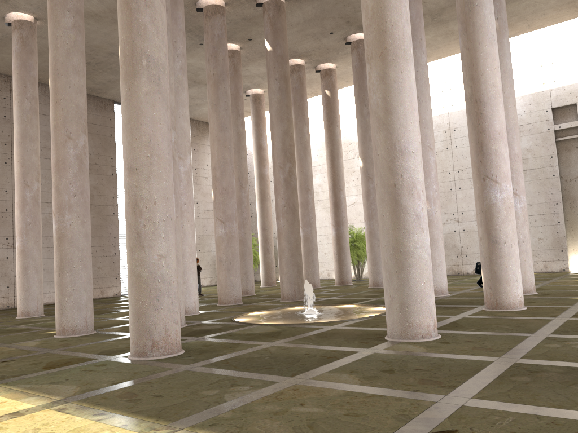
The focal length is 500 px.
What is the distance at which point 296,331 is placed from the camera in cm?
957

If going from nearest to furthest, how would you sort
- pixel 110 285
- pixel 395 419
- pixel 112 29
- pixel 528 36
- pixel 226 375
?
1. pixel 395 419
2. pixel 226 375
3. pixel 112 29
4. pixel 528 36
5. pixel 110 285

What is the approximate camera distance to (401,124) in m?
8.03

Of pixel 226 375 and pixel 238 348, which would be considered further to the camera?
pixel 238 348

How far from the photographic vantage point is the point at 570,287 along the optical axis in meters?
14.8

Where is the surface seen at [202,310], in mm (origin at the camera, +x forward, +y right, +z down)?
(15037, -2603, 2840)

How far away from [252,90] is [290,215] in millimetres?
12594

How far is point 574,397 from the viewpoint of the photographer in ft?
14.7

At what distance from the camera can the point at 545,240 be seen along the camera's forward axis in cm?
2253

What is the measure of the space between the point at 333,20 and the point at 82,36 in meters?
10.6

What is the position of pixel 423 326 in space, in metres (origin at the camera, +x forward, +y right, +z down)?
(7.77, 2.09, 1.70)

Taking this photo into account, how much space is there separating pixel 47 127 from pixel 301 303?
16170mm

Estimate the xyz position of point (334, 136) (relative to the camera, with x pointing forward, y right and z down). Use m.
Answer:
(23.59, 2.14, -3.79)

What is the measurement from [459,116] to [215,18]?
1366cm

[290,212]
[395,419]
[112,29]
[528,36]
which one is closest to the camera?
[395,419]

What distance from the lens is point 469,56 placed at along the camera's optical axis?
1119cm

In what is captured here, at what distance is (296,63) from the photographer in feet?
76.6

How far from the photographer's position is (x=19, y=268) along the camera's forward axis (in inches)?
659

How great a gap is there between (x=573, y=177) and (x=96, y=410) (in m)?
22.7

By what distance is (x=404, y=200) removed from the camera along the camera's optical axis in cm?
793

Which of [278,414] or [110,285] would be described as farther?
[110,285]

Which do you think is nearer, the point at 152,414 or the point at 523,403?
the point at 523,403

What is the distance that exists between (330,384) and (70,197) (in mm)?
8176
